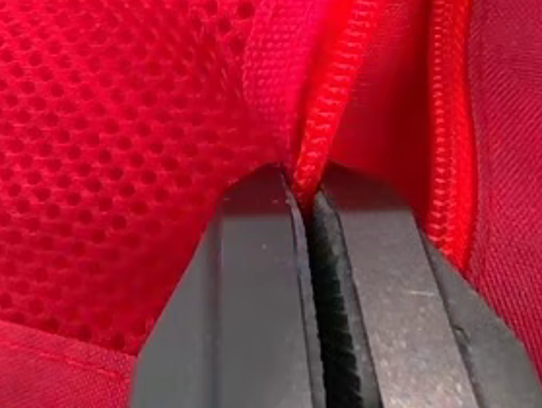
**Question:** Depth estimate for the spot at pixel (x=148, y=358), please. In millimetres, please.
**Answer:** Looks like 65 millimetres.

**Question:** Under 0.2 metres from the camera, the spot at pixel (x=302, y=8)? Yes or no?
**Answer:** yes

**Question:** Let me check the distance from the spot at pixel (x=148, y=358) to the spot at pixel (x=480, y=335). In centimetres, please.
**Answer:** My estimate is 2.8 centimetres.

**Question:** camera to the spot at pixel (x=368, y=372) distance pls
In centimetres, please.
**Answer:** It's 6.5 centimetres away.

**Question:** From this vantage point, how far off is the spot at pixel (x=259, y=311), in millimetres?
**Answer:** Roughly 67 millimetres.

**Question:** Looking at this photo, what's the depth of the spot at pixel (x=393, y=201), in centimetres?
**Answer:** Roughly 8.0 centimetres from the viewpoint.

